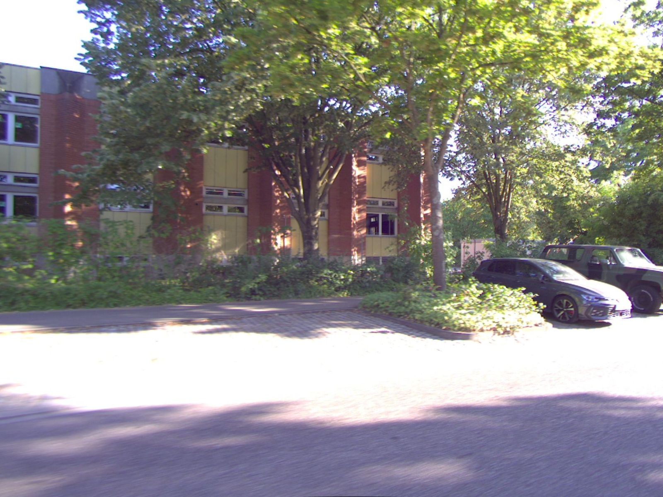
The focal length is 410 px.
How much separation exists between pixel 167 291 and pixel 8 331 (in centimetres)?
444

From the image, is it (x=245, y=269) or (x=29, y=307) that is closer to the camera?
(x=29, y=307)

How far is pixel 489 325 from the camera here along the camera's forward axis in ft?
25.9

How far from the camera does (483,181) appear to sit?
23.0 meters

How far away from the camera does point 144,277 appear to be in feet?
41.9

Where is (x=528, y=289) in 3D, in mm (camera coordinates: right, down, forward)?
(4423, 883, 8903)

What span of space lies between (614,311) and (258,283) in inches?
380

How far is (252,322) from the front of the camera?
8.63 m

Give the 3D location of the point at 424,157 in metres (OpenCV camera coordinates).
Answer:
(2.21, -2.08, 9.54)

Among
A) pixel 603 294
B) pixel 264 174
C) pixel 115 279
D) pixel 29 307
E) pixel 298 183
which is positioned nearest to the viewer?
pixel 603 294

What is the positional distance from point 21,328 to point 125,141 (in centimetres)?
870

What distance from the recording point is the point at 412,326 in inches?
327

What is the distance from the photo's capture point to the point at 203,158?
74.3 ft

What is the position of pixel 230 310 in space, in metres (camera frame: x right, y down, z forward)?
(-2.40, 1.42, 9.87)

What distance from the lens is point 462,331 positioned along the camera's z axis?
24.8 ft

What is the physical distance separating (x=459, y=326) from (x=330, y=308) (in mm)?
3743

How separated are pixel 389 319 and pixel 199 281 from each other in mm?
6554

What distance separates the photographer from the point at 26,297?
10216 mm

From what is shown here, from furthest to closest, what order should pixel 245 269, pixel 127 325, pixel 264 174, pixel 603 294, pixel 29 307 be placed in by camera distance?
pixel 264 174, pixel 245 269, pixel 29 307, pixel 603 294, pixel 127 325

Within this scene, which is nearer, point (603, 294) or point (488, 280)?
point (603, 294)

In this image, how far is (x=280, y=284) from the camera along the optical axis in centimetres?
1316

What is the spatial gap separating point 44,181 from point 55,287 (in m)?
12.2
